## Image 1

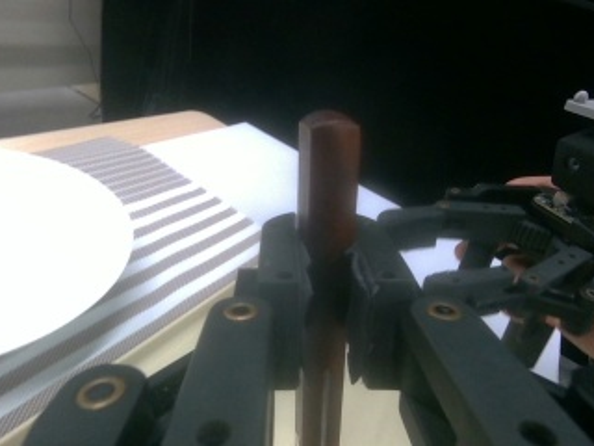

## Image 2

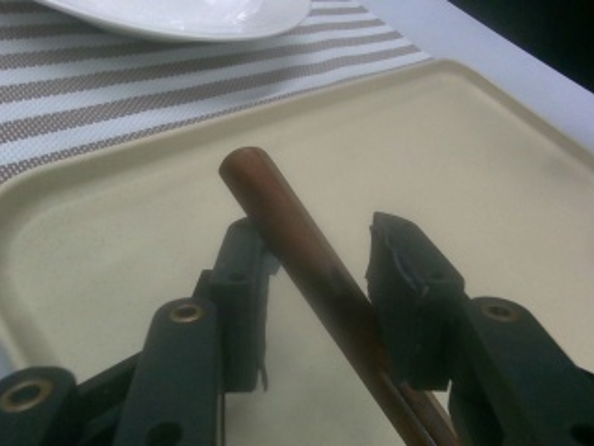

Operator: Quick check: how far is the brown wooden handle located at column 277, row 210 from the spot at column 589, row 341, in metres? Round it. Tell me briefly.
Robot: Best guess: 0.19 m.
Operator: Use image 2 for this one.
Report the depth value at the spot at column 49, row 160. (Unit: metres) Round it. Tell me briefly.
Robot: The depth is 0.15 m.
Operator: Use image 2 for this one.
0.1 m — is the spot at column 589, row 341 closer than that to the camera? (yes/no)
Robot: No.
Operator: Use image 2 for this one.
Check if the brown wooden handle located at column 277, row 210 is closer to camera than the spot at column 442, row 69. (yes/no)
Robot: Yes.
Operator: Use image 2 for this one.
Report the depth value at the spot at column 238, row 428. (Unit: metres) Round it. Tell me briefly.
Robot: 0.12 m or so.
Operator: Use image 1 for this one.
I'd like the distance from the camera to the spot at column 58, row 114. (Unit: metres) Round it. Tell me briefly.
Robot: About 1.48 m from the camera.
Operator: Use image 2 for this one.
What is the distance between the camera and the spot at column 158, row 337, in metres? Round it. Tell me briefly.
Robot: It's roughly 0.06 m from the lens.
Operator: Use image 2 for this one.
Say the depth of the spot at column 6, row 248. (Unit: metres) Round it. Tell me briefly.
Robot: 0.12 m.
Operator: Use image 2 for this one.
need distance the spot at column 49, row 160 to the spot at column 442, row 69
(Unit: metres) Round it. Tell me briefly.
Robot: Around 0.31 m, point to point.
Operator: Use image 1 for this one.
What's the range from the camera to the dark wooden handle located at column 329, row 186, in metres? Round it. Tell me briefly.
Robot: It's 0.08 m away.
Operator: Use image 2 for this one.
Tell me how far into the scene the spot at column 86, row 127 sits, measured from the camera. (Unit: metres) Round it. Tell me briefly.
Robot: 0.17 m.
